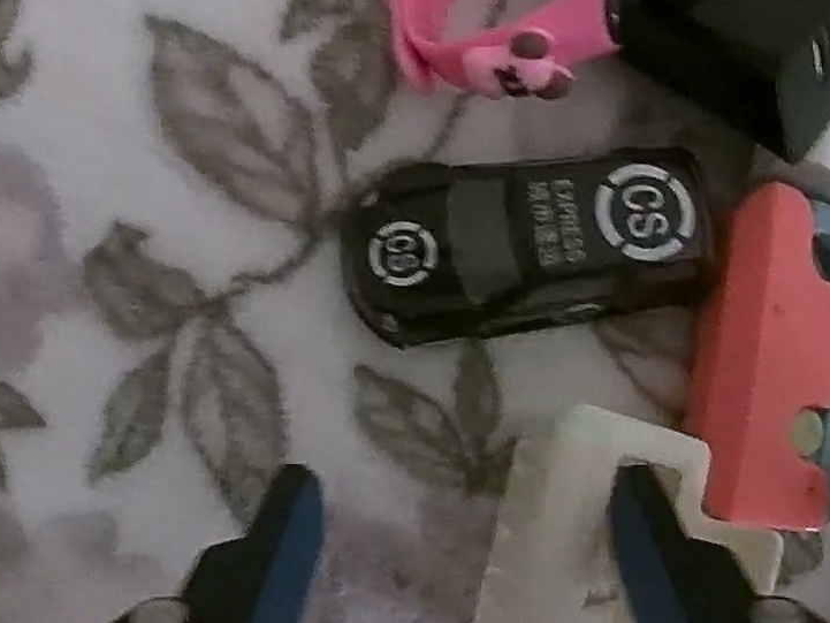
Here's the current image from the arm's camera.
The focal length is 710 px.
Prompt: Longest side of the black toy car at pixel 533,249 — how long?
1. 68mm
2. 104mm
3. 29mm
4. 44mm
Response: 1.

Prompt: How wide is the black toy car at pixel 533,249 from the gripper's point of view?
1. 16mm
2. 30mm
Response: 2.

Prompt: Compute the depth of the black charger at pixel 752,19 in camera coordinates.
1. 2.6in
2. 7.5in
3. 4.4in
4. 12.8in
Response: 3.

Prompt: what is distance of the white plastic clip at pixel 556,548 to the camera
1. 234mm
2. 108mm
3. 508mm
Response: 2.

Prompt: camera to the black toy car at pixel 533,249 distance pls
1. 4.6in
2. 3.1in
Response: 1.

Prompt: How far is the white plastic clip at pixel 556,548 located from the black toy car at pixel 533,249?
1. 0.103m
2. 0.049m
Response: 2.

